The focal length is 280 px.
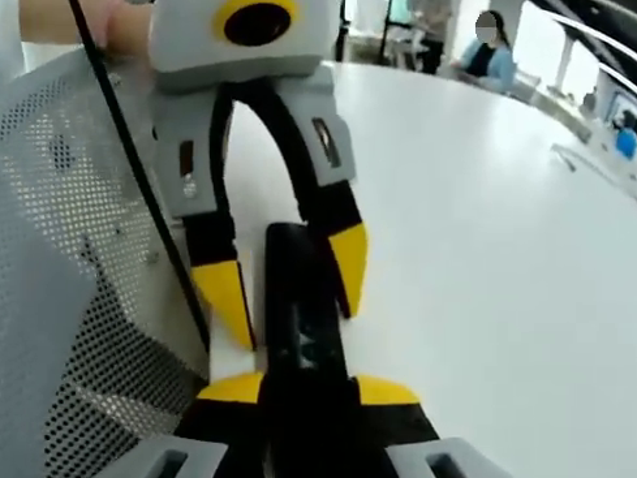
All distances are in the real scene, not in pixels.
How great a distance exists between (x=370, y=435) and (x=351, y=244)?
8.9cm

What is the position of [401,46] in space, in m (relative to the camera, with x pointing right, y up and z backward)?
(0.676, 1.517, -1.712)

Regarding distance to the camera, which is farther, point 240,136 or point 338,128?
point 240,136

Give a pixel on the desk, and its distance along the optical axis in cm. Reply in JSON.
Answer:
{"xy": [513, 284], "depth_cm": 17.2}

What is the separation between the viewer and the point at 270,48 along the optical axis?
3.38 inches

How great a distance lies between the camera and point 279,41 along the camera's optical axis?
83 millimetres

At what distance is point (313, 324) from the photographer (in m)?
0.13

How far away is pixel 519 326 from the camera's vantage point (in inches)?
5.81

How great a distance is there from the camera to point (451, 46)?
2.61 metres

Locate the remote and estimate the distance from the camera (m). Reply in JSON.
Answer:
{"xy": [305, 375], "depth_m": 0.108}

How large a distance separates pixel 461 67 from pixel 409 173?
2.52 metres

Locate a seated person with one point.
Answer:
(490,50)

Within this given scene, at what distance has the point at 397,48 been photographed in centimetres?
174.4

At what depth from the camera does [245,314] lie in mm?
122

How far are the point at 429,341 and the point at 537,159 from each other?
43.2cm

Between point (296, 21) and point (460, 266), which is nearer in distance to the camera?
point (296, 21)

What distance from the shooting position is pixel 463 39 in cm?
236.9

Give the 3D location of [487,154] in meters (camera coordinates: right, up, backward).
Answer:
(0.238, 0.118, -0.320)

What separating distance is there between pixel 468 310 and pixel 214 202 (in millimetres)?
161

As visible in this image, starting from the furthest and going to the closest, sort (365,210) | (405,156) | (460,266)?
1. (405,156)
2. (365,210)
3. (460,266)
